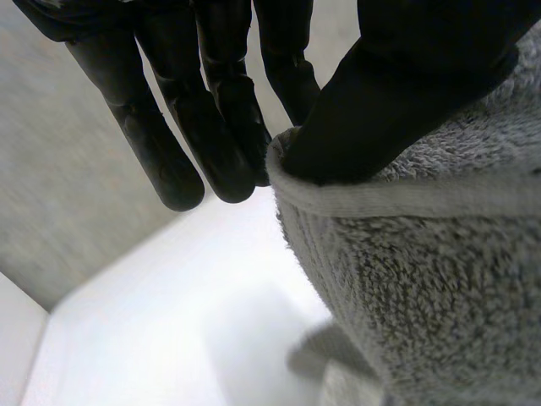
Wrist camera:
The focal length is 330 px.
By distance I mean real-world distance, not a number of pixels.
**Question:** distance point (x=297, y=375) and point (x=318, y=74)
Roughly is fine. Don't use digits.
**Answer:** seven hundred seven millimetres

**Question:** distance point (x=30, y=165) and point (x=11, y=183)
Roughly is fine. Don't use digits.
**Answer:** forty-seven millimetres

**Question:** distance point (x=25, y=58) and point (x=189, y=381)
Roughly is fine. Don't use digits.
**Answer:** five hundred ninety-nine millimetres

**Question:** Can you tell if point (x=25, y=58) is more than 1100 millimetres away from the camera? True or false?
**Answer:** false

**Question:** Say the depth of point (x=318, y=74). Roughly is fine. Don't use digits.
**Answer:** eight hundred eight millimetres

